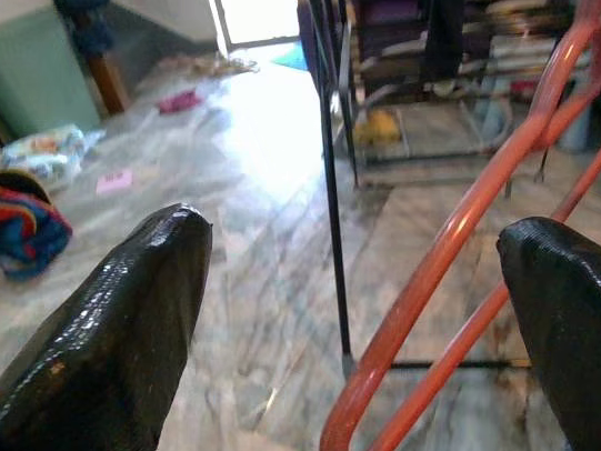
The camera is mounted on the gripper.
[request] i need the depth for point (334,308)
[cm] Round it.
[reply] 102 centimetres
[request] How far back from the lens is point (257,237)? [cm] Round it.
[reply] 126 centimetres
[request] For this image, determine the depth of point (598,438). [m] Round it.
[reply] 0.07 metres
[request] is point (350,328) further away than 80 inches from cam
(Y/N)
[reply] N
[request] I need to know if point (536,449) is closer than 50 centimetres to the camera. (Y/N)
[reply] N
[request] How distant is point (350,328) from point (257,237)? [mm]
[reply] 410 millimetres
